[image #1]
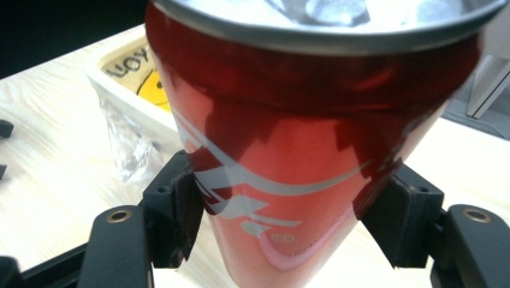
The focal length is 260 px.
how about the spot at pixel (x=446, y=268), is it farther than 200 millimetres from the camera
No.
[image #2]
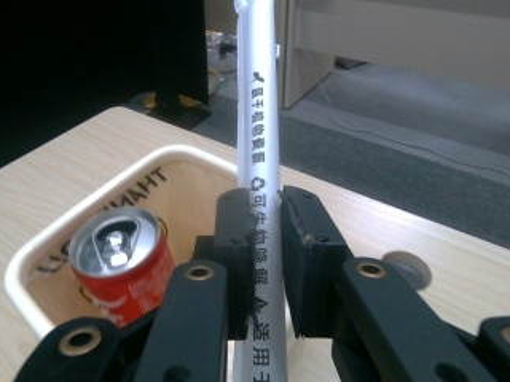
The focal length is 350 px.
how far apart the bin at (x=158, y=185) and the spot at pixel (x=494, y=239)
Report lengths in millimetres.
1241
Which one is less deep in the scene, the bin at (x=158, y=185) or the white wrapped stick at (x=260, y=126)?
white wrapped stick
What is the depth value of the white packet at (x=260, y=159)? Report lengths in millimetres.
108
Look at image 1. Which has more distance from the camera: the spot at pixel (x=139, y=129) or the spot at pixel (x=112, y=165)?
spot at pixel (x=112, y=165)
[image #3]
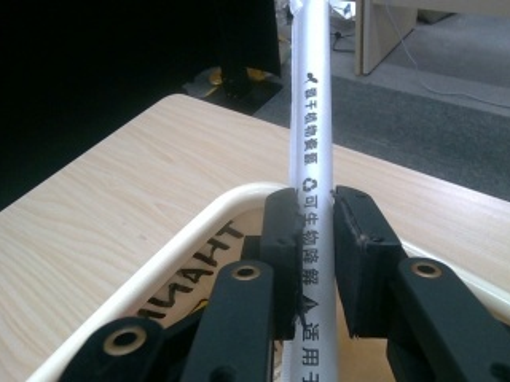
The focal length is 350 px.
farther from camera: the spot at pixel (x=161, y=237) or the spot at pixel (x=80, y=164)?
spot at pixel (x=80, y=164)
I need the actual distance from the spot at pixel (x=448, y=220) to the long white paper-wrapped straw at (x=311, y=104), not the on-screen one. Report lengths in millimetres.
234
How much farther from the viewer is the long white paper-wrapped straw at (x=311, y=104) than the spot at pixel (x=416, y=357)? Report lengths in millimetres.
59
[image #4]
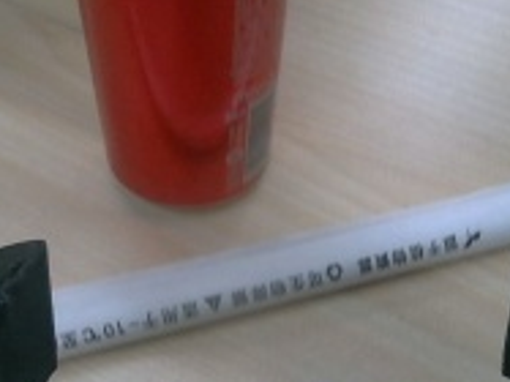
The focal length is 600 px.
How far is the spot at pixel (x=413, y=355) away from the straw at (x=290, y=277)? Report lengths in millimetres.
42
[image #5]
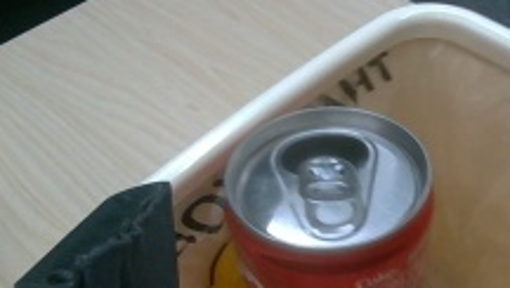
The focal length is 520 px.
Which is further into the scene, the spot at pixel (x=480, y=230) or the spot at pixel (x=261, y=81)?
spot at pixel (x=261, y=81)
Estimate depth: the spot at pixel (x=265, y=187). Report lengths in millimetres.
136
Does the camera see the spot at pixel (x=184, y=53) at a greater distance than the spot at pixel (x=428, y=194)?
Yes.
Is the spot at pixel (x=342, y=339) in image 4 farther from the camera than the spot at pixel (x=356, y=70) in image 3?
No.
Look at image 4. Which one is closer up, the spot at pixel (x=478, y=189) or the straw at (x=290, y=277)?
straw at (x=290, y=277)
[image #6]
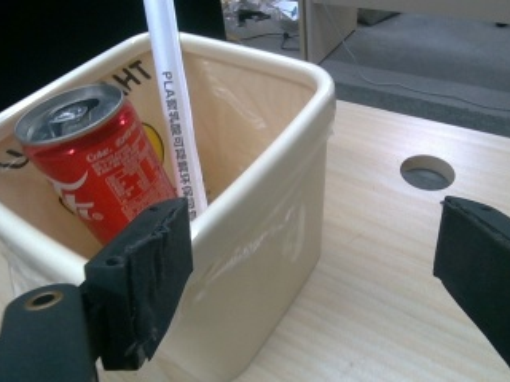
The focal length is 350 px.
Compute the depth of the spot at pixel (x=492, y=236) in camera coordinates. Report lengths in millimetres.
72
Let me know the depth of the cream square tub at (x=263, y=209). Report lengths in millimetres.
151
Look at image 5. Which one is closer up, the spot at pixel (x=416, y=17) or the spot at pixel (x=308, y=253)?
spot at pixel (x=308, y=253)
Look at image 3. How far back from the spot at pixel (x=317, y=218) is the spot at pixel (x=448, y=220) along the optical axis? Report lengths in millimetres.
197
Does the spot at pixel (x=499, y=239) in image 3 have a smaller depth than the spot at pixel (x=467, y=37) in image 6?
Yes.
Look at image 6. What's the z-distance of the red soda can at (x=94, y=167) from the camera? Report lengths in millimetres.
174
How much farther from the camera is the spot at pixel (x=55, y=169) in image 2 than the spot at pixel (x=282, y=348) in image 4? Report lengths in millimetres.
317
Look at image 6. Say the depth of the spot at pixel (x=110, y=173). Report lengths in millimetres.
179
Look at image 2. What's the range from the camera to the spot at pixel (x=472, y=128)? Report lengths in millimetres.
1608
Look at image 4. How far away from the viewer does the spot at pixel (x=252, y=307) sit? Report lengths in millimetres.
168
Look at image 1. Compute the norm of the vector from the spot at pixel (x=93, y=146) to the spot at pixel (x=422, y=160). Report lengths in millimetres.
430
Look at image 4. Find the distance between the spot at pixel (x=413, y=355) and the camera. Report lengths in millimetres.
169
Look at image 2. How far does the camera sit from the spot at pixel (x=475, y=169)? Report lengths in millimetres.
1406
